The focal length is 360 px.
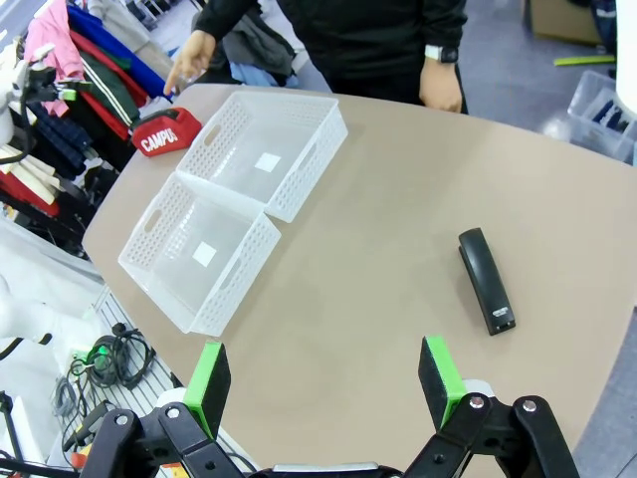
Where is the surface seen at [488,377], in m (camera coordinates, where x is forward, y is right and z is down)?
(0.355, 0.189, 0.146)

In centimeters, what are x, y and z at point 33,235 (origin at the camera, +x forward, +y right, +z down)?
(179.1, -181.8, -7.1)

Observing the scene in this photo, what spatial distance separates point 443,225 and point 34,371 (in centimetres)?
208.5

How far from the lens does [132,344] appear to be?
827 millimetres

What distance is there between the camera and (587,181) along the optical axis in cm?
38.3

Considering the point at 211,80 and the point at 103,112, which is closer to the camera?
the point at 103,112

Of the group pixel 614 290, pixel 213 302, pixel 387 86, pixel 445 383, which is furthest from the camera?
pixel 387 86

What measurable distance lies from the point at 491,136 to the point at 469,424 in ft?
1.626

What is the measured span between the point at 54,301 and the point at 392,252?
202.4cm

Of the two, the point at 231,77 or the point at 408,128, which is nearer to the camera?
the point at 408,128

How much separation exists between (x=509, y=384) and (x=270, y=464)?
0.316 meters

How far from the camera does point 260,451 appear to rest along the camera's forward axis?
432 millimetres

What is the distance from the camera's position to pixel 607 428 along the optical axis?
33.41 inches

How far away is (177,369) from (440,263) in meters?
0.448

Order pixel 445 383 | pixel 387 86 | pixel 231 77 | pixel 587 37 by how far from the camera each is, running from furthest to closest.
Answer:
pixel 231 77, pixel 587 37, pixel 387 86, pixel 445 383

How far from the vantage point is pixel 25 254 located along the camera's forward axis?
1502mm

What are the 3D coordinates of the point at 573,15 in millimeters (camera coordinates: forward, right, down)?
(1326, 1406, -1276)

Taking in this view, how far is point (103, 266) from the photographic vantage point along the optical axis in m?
0.802

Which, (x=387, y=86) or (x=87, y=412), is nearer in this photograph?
(x=387, y=86)

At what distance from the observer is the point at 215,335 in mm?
534

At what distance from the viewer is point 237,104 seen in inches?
28.15

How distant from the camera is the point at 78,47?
137.6 centimetres

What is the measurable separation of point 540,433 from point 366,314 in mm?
383
